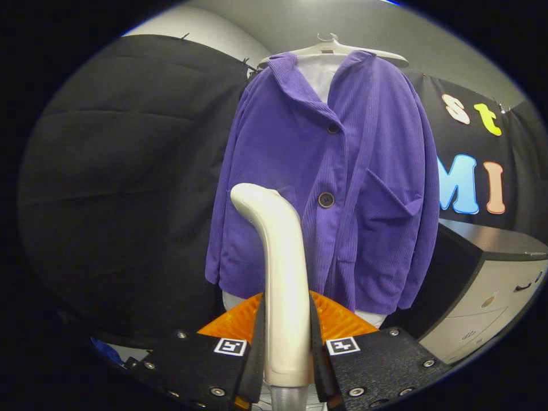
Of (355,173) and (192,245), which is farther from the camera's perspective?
(192,245)

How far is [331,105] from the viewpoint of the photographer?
254 millimetres

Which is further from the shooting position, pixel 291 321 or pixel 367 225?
pixel 367 225

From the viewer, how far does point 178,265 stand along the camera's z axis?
2.535 ft

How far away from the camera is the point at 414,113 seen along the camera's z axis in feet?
0.671

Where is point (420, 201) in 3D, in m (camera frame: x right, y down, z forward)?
(0.205, -0.009, 0.206)

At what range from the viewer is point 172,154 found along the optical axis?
707 millimetres

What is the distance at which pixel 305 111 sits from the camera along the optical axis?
25.0 cm

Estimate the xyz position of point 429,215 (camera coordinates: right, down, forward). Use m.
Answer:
(0.235, 0.015, 0.212)

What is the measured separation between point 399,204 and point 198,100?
3.236 ft

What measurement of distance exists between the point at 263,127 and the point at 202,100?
0.759m

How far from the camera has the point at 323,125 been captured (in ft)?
0.801

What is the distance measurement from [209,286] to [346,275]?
0.894m

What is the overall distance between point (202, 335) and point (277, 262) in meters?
0.077

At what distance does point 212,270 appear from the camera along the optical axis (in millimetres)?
346

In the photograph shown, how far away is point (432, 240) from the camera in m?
0.206

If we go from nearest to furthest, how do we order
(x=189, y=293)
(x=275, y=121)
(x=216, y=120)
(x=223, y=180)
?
1. (x=275, y=121)
2. (x=223, y=180)
3. (x=189, y=293)
4. (x=216, y=120)

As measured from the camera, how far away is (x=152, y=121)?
0.578 metres

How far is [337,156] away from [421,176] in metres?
0.135

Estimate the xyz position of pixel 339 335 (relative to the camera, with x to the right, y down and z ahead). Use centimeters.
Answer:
(3.3, 7.8, 7.0)

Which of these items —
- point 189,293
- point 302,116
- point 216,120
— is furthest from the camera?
point 216,120

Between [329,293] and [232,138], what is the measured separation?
13.43 inches
